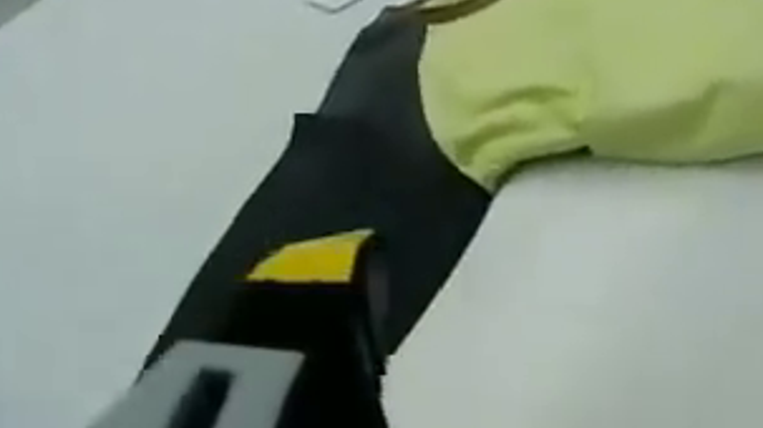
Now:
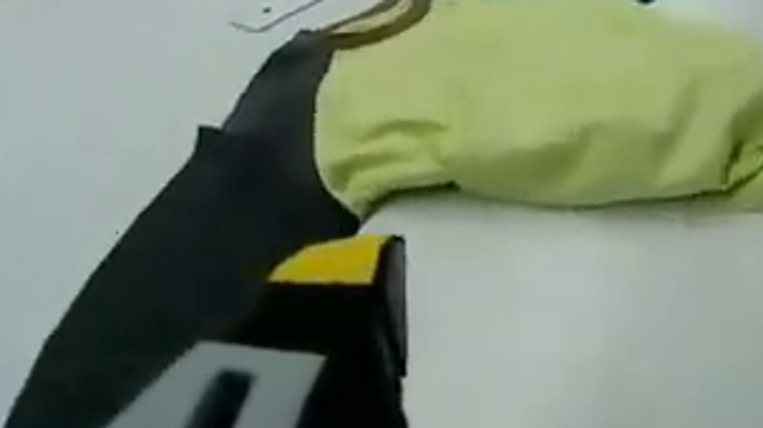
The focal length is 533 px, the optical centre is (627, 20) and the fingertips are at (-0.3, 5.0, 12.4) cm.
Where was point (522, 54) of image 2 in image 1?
[623, 19]
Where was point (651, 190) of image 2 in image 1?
out of view
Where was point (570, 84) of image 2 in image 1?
[684, 46]
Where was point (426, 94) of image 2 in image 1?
[540, 62]
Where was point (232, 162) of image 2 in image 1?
[336, 146]
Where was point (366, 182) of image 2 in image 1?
[493, 154]
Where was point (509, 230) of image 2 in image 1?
[641, 190]
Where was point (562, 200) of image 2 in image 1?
[694, 157]
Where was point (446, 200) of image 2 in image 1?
[578, 165]
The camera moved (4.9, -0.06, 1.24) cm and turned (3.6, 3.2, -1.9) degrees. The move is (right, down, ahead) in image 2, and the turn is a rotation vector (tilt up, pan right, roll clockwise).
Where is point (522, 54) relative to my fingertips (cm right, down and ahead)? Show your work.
In image 1: (623, 19)
Lens distortion: small
Corrected for the turn = (623, 19) rotated by (-3.6, -3.2, 1.9) degrees = (593, 52)
Parallax in x = 593 - 522 = 71 px
Pixels from centre = 593 - 627 = -34 px
Depth = (focal length * move right - pixels from centre * move ahead) / parallax = (533 * 4.9 - (-34) * 1.24) / 71 = (2611.7 - (-42.16)) / 71 = 2653.86 / 71 = 37.4 cm
Right of the camera = (x - centre x) * depth / focal length = (522 - 627) * 37.4 / 533 = -7.4 cm
Down from the camera = (y - centre y) * depth / focal length = (54 - 20) * 37.4 / 533 = 2.4 cm
From the fingertips = (right, down, depth) - fingertips = (-7.4, 2.4, 37.4) - (-0.3, 5.0, 12.4) = (-7.1, -2.6, 25.0) cm
Would the fingertips close on that exact spot? no
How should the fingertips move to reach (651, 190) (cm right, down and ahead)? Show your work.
In image 1: out of view, so can't triangulate
Depth ≈ 26.2 cm
Right of the camera ≈ 1.2 cm
Down from the camera ≈ 8.7 cm
From the fingertips = (right, down, depth) - fingertips = (1.2, 8.7, 26.2) - (-0.3, 5.0, 12.4) = (1.5, 3.7, 13.8) cm
Would the fingertips close on that exact spot? no
